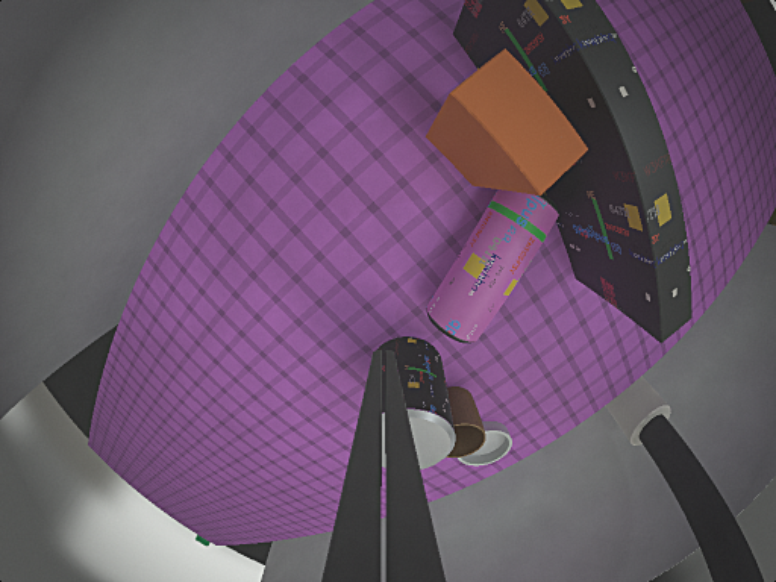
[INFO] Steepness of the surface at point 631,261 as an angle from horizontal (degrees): 90
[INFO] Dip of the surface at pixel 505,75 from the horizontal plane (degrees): 0
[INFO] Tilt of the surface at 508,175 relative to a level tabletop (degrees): 90
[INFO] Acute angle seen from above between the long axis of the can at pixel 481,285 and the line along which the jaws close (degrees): 63
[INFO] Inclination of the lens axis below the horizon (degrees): 69
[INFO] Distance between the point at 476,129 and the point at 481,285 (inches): 5
